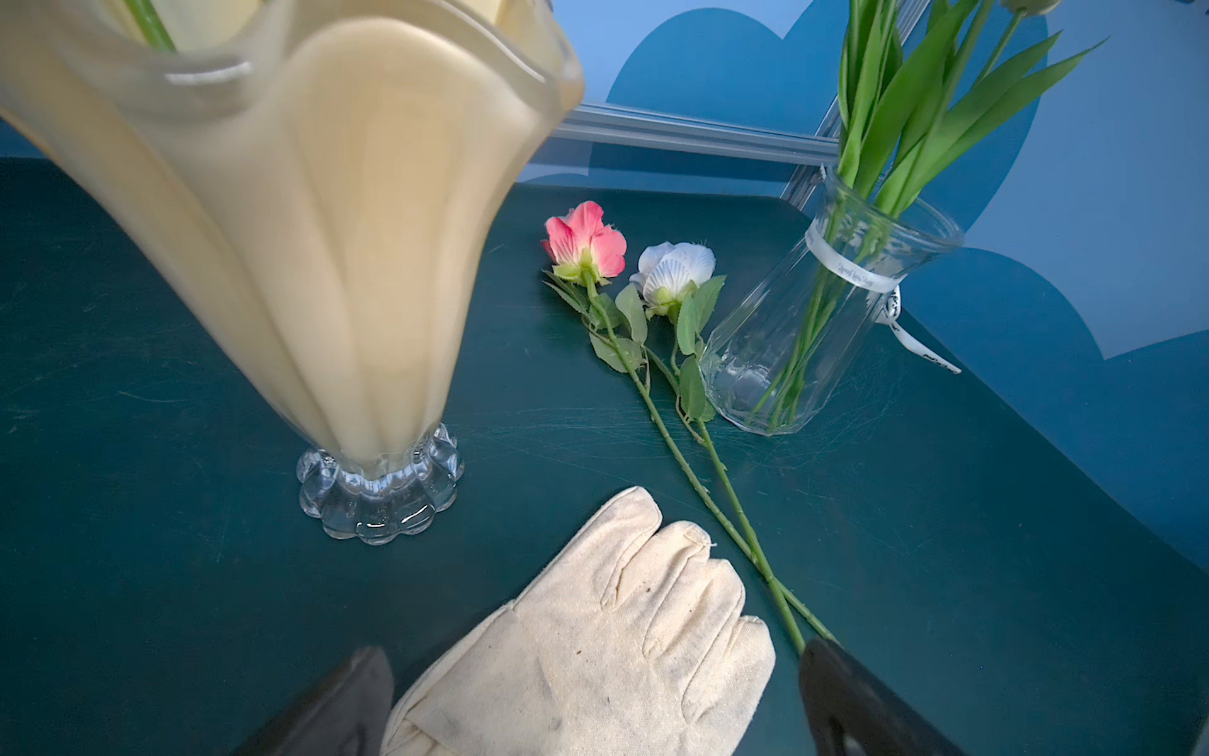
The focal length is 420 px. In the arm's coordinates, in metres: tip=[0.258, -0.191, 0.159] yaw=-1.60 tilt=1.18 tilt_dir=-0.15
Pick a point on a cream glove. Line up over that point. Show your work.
Cream glove: at (623, 659)
Going straight down, the gripper lands at: (517, 716)
Offset right in the image: about 0.054 m
Offset up in the image: about 0.026 m
Image right, in the arm's axes = (cos(yaw), sin(yaw)) = (cos(-1.60), sin(-1.60)) = (-0.029, -1.000)
Image up, in the arm's axes = (-sin(yaw), cos(yaw)) = (1.000, -0.029)
Move = offset right * image right + offset up * image up = 0.054 * (-0.029, -1.000) + 0.026 * (1.000, -0.029) = (0.024, -0.055) m
Target = tip + move = (0.258, -0.191) + (0.024, -0.055) = (0.282, -0.246) m
Length of the move = sqrt(0.024^2 + (-0.055)^2) = 0.060 m
Lined up before moving (within 0.02 m)? 0.060 >= 0.02, so no
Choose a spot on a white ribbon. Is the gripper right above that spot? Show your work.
White ribbon: at (837, 263)
Going straight down, the gripper lands at: (517, 716)
Offset right in the image: about 0.162 m
Offset up in the image: about 0.215 m
Image right, in the arm's axes = (cos(yaw), sin(yaw)) = (cos(-1.60), sin(-1.60)) = (-0.029, -1.000)
Image up, in the arm's axes = (-sin(yaw), cos(yaw)) = (1.000, -0.029)
Move = offset right * image right + offset up * image up = 0.162 * (-0.029, -1.000) + 0.215 * (1.000, -0.029) = (0.210, -0.168) m
Target = tip + move = (0.258, -0.191) + (0.210, -0.168) = (0.468, -0.359) m
Length of the move = sqrt(0.210^2 + (-0.168)^2) = 0.269 m
Lined up (within 0.02 m)? 0.269 >= 0.02, so no
